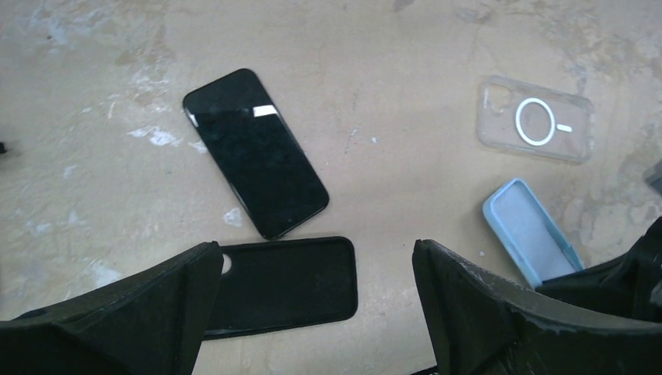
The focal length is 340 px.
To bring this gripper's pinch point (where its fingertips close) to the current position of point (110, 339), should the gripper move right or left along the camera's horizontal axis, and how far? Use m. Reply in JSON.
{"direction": "left", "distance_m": 0.043}

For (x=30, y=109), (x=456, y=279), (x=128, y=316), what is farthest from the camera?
(x=30, y=109)

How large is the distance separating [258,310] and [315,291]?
0.052 m

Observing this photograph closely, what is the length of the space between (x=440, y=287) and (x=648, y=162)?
1.539ft

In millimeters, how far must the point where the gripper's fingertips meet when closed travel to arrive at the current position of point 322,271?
163

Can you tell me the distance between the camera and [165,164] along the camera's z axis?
0.928 feet

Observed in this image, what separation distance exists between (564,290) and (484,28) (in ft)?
0.924

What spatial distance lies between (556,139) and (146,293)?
17.00 inches

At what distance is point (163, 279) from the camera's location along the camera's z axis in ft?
0.321

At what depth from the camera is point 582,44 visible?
40.5 centimetres

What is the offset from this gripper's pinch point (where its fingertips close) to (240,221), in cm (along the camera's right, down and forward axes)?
(-7.6, 0.2, 14.6)

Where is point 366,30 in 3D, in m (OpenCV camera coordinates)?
(0.031, -0.161, 0.337)

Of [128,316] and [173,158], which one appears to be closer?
[128,316]

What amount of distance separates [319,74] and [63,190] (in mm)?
237

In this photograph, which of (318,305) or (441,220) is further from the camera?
(441,220)

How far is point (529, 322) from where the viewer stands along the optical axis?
0.064 metres

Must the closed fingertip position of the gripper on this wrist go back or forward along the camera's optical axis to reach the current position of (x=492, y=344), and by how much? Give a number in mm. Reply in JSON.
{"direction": "back", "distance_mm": 69}

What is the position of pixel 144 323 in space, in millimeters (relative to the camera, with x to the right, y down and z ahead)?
(-51, 35, 88)

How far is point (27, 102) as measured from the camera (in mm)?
262

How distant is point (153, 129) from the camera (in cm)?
28.3

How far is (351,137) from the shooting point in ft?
1.065

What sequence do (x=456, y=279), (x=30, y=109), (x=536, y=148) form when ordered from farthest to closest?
(x=536, y=148) → (x=30, y=109) → (x=456, y=279)

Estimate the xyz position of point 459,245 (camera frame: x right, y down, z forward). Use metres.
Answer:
(0.127, 0.056, 0.344)

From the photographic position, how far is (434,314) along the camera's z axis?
0.124 metres

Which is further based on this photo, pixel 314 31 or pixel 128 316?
pixel 314 31

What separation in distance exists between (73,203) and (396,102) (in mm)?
298

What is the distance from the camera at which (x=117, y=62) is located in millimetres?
280
